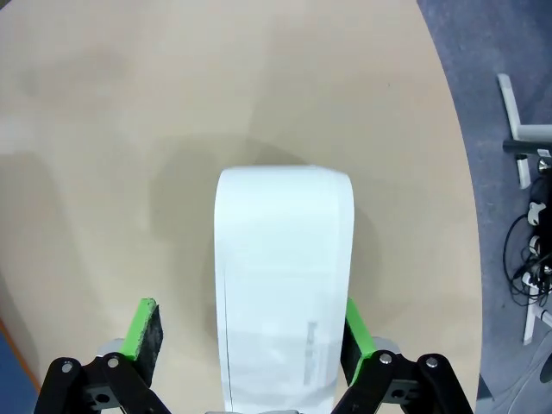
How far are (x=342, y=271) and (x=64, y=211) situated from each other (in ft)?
0.56

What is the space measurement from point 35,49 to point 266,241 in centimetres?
20.6

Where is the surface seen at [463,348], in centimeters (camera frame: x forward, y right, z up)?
(19.0, 14.1, -10.2)

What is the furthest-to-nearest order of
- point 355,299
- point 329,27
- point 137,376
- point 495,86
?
point 495,86 > point 355,299 > point 329,27 > point 137,376

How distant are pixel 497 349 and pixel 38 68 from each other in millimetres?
1702

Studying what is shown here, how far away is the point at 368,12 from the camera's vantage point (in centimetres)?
14.4

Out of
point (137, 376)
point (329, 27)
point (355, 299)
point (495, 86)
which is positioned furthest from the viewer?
point (495, 86)

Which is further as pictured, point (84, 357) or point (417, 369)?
point (84, 357)

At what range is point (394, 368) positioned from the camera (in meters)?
0.08

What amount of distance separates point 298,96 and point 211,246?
93 mm

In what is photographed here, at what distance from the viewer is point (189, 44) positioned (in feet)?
0.48

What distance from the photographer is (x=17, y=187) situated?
0.16 meters

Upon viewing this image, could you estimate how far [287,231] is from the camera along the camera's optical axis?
0.09 m

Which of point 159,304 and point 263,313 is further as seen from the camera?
point 159,304

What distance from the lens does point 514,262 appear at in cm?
102.2

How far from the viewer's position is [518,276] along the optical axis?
3.363 ft

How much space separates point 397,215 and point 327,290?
0.09 meters

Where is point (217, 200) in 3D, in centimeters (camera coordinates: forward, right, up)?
(8.8, -1.7, 0.4)

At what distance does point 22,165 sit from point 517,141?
132.2cm

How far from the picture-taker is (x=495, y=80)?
88.4 centimetres

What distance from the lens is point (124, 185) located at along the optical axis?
0.16 metres

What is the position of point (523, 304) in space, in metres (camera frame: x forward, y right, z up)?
(1.059, 1.122, -0.418)

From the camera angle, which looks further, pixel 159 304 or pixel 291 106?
pixel 159 304
